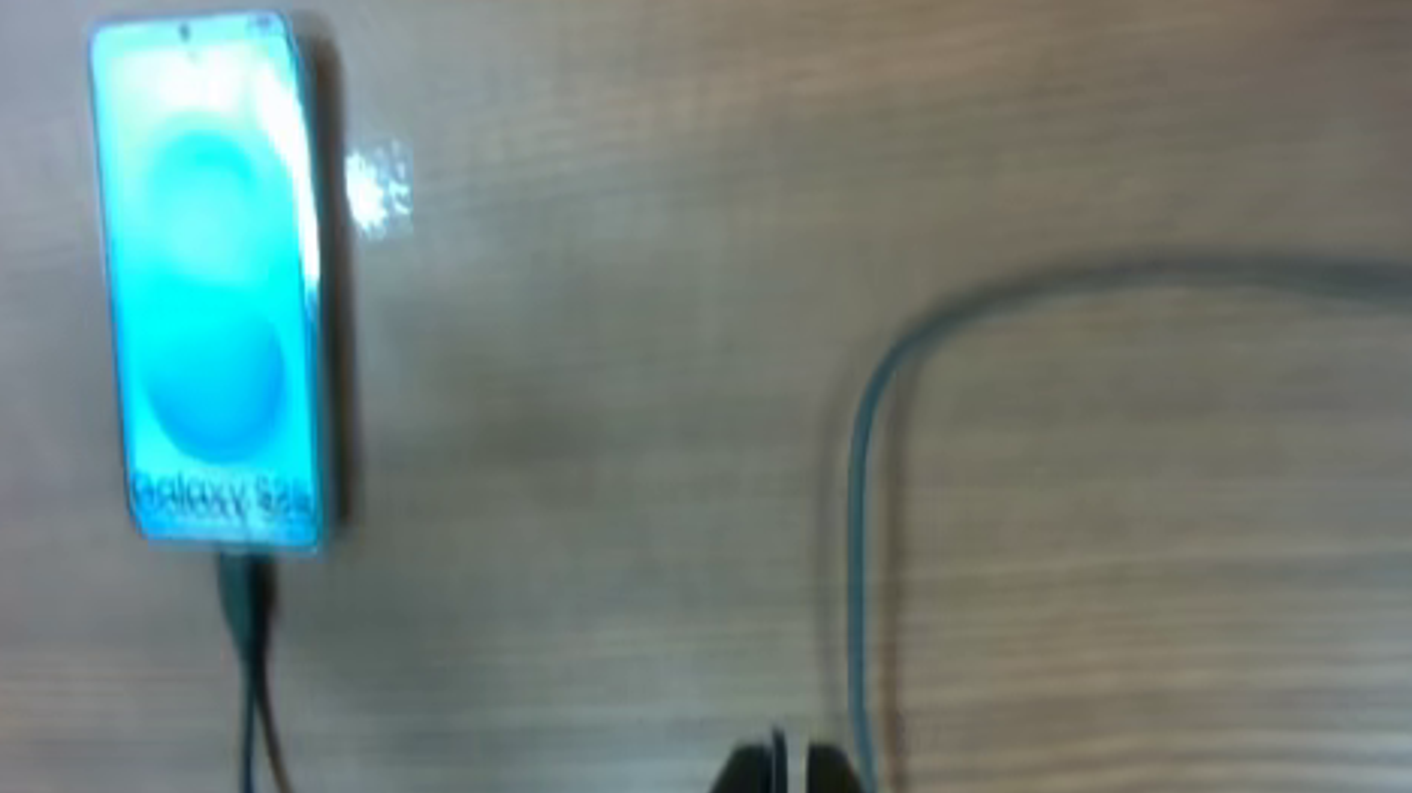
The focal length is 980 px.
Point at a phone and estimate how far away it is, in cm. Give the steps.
Pixel: (200, 82)
Edges: (199, 19), (238, 545)
Span in the image = √((238 − 199)² + (545 − 19)²) = 527 px
Actual span ≈ 14.7 cm
Depth = focal length × actual span ÷ span in the image = 980 × 14.7 ÷ 527 = 27.3 cm
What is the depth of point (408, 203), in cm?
26.6
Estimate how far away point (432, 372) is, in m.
0.27
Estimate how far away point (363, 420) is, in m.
0.28
